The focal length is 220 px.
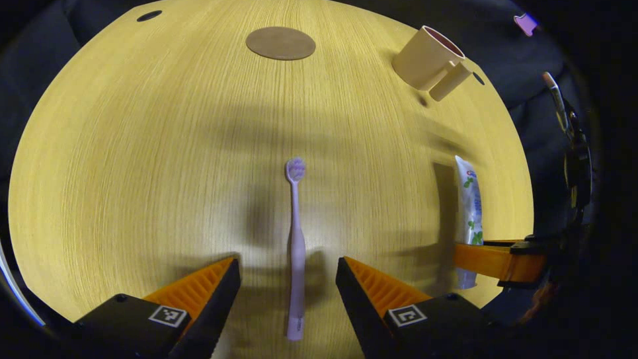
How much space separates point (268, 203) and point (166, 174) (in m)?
0.098

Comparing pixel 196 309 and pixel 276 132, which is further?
pixel 276 132

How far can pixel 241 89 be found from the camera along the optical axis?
192 mm

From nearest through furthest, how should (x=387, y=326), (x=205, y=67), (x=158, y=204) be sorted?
(x=387, y=326) → (x=158, y=204) → (x=205, y=67)

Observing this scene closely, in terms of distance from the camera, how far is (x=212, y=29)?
0.676ft

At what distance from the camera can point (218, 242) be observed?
0.150m

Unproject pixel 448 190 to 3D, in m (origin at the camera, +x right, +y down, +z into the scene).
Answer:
(0.170, 0.016, 0.238)

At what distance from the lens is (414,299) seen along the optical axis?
8.8 centimetres

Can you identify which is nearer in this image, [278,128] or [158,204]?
[158,204]

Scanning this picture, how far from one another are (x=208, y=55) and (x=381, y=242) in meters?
0.313

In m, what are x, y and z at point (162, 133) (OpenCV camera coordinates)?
(-0.147, -0.051, 0.157)

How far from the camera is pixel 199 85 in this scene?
0.180 metres

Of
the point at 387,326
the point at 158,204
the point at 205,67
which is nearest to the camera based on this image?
the point at 387,326

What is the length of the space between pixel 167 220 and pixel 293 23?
355 millimetres

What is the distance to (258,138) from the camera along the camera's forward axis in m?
0.184

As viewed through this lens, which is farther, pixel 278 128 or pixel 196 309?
pixel 278 128

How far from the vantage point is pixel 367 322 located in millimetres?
86

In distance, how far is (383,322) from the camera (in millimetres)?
73

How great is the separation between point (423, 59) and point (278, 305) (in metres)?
0.360

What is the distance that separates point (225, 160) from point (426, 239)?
0.750 ft

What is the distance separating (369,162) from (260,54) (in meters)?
0.197

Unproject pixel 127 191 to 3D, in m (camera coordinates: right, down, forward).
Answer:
(-0.173, 0.013, 0.134)

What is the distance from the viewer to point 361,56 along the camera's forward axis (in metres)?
0.262
